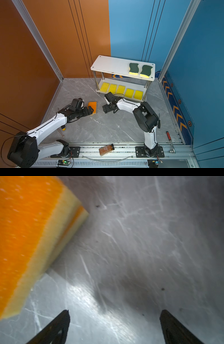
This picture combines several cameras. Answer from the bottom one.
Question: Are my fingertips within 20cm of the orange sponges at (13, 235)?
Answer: yes

